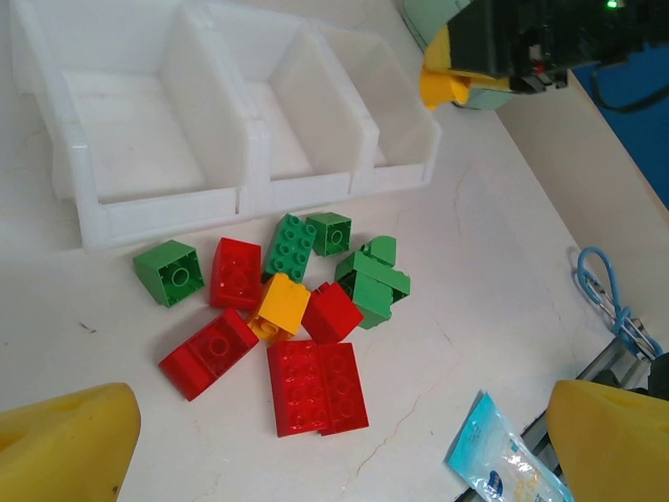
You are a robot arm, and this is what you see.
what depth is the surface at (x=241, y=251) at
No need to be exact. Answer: 31 cm
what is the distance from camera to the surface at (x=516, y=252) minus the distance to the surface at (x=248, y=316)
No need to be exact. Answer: 28 cm
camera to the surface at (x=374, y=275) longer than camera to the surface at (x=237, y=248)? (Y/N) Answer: Y
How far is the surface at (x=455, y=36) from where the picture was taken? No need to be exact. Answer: 32 cm
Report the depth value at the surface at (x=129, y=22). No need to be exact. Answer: 30 cm
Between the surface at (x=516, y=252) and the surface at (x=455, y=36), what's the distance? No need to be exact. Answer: 36 cm
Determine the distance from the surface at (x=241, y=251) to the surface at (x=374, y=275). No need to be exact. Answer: 12 cm
